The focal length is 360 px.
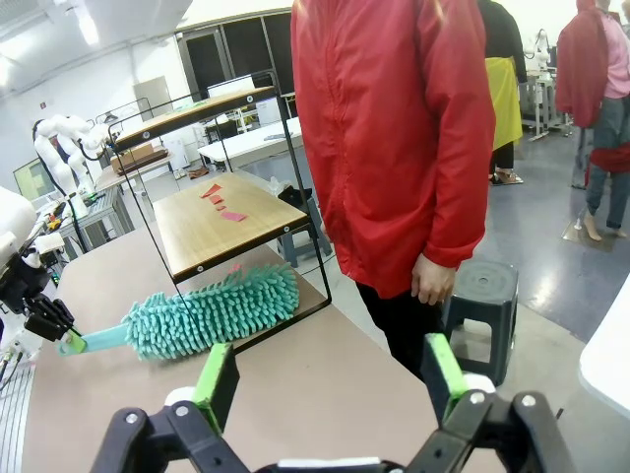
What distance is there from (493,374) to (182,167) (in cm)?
512.1

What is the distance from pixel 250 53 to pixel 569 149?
6.195 m

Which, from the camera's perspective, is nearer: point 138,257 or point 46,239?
point 46,239

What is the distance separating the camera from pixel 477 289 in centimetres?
110.5

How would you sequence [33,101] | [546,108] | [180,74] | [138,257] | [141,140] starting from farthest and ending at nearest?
[180,74] → [33,101] → [546,108] → [138,257] → [141,140]

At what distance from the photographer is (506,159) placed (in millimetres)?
2760

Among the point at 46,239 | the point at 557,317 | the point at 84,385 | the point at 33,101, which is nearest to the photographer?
the point at 46,239

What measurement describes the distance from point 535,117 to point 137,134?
420.1 centimetres

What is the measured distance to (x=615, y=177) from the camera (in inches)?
56.37

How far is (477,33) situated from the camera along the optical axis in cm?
42.2

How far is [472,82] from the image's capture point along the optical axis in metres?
0.410

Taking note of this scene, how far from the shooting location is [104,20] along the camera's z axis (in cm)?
322.1

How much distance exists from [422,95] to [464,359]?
1118 millimetres

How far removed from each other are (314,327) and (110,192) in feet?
8.111

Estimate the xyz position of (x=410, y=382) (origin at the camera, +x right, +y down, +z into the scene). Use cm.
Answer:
(11.7, 16.7, 39.8)

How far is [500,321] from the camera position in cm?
103.7

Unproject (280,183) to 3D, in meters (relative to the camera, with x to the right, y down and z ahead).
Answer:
(-0.236, -0.413, 2.342)

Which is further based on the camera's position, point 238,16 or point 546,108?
point 238,16

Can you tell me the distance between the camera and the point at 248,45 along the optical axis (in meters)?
6.499

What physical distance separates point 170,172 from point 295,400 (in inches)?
215.03

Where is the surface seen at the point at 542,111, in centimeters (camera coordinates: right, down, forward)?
(270.6, -158.5, 337.9)

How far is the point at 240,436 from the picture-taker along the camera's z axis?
0.380 meters

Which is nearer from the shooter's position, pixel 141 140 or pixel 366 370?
pixel 141 140
